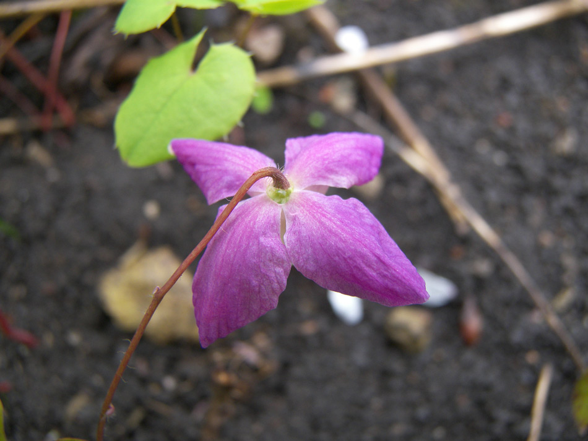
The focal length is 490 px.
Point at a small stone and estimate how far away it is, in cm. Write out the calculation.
Pixel: (139, 291)
Opposite edges: (118, 265), (197, 340)
Apparent size = sqrt((197 - 118)^2 + (340 - 265)^2) = 109 px
Actual size ≈ 2.5 cm
Depth = focal length * actual size / apparent size = 490 * 2.5 / 109 = 11.2 cm
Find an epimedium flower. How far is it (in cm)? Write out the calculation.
Pixel: (293, 229)
Opposite edges: (215, 235), (384, 229)
Apparent size = sqrt((384 - 215)^2 + (235 - 229)^2) = 169 px
Actual size ≈ 2.4 cm
Depth = focal length * actual size / apparent size = 490 * 2.4 / 169 = 7.0 cm
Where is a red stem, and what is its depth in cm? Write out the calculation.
Pixel: (54, 68)
Opposite edges: (43, 129), (65, 10)
Apparent size = sqrt((65 - 43)^2 + (129 - 10)^2) = 121 px
Actual size ≈ 3.1 cm
Depth = focal length * actual size / apparent size = 490 * 3.1 / 121 = 12.6 cm
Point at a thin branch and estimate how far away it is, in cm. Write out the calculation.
Pixel: (476, 227)
Opposite edges: (358, 111), (584, 365)
Apparent size = sqrt((584 - 358)^2 + (365 - 111)^2) = 340 px
Actual size ≈ 8.6 cm
Depth = focal length * actual size / apparent size = 490 * 8.6 / 340 = 12.4 cm
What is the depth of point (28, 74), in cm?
12.6
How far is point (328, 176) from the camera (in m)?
0.072
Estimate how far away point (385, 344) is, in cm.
11.6
